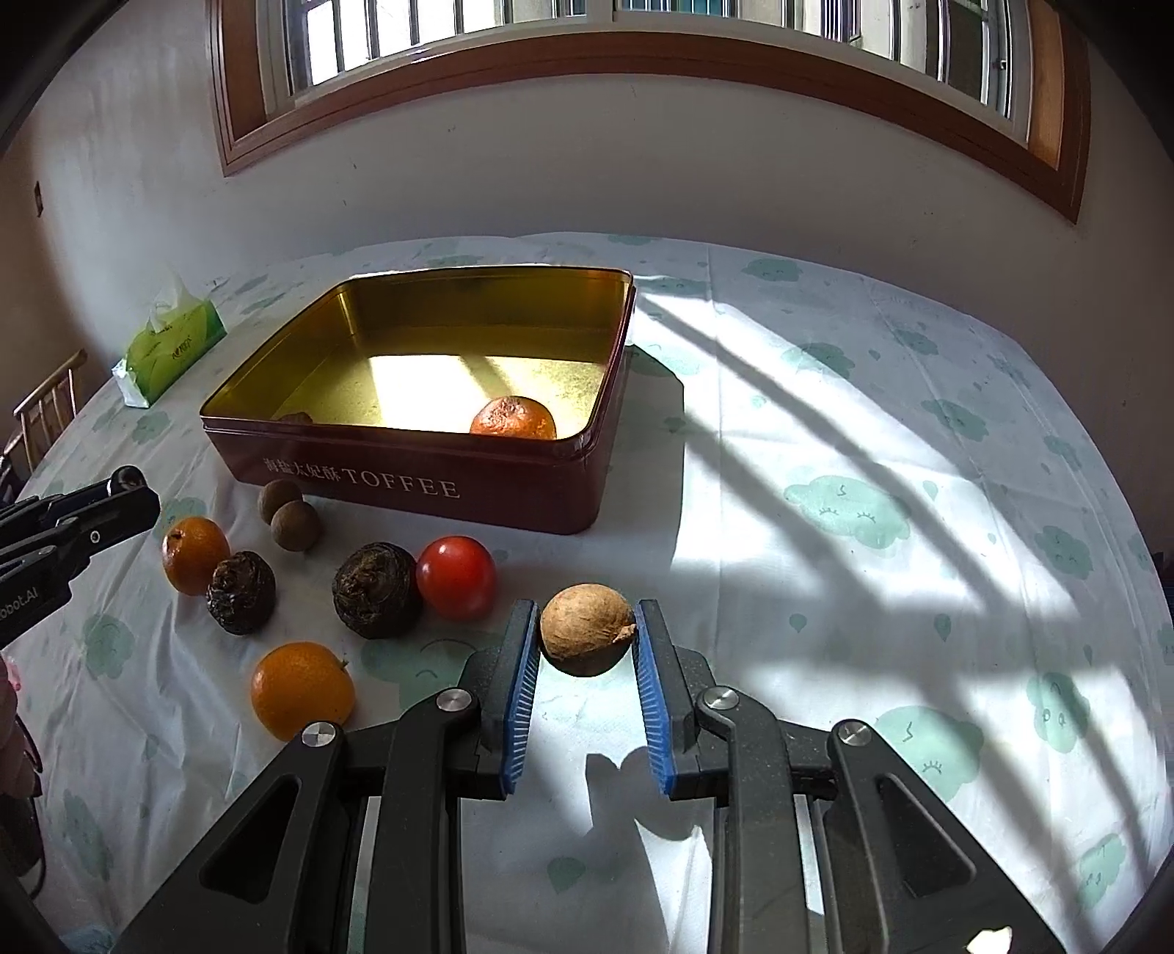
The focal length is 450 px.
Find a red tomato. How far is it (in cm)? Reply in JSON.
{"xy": [456, 574], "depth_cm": 15.1}
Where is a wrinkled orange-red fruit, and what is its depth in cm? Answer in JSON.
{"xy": [512, 418], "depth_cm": 19.3}
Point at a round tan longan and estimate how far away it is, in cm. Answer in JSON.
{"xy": [587, 628], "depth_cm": 10.6}
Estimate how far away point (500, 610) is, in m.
0.17
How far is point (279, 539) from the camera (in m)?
0.17
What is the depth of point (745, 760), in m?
0.06
